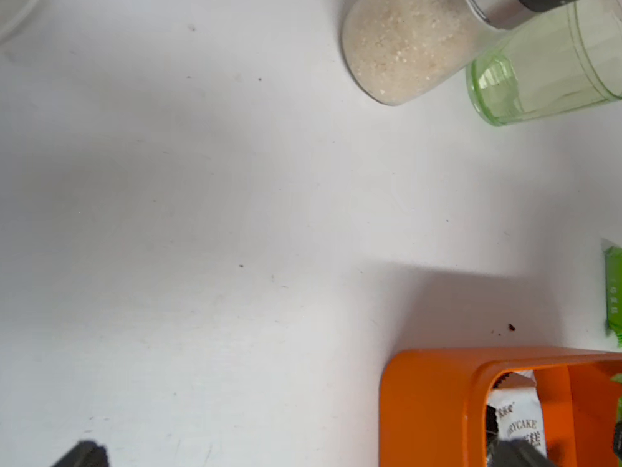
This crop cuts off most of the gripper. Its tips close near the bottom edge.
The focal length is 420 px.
hand move to the translucent green cup:
right: 15 cm, up: 5 cm, forward: 19 cm
